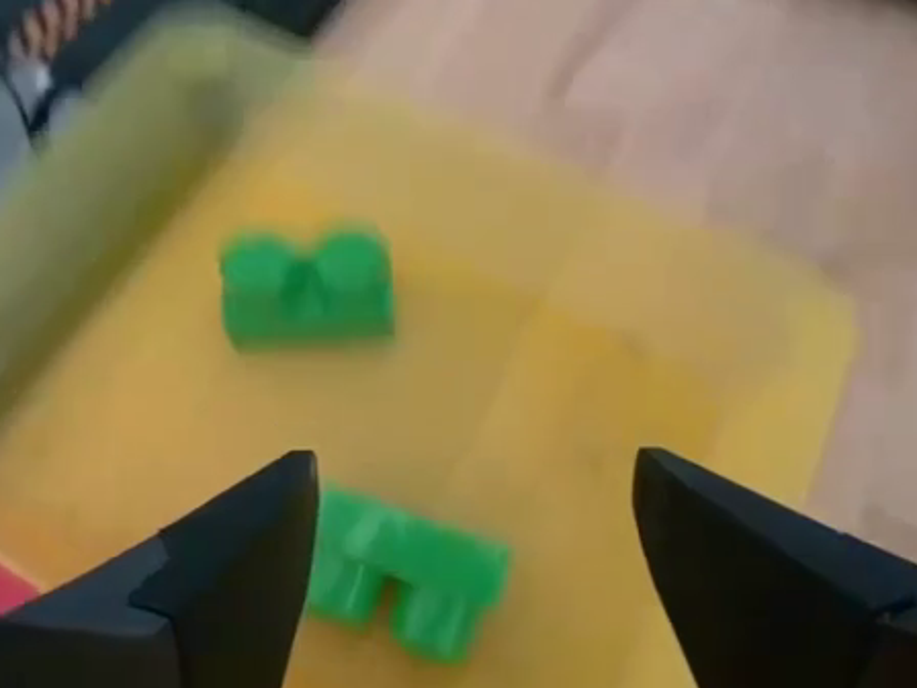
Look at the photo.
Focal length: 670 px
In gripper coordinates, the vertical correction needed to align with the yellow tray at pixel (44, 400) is 4 cm down.
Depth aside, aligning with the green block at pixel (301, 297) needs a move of 5 cm left and 0 cm up.
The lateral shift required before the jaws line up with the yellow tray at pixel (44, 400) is 15 cm left.
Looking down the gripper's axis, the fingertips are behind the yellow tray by 13 cm.
